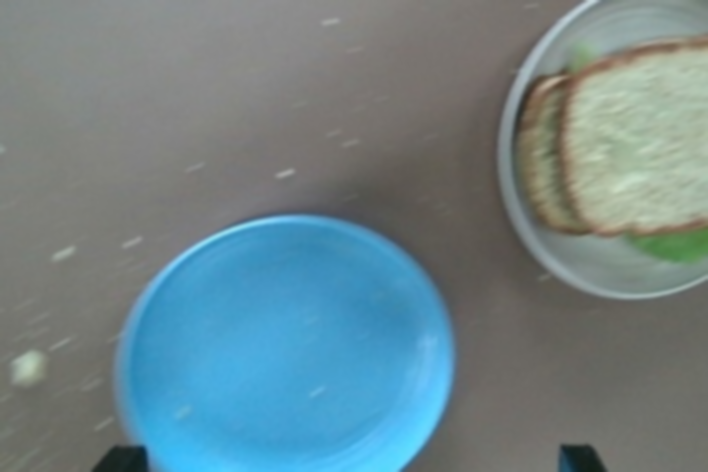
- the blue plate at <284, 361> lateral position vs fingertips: left 0.063 metres
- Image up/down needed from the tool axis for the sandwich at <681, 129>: up
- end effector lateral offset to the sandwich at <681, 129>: right 0.164 metres
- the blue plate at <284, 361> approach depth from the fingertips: 0.264 metres
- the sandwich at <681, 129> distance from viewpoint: 0.380 metres
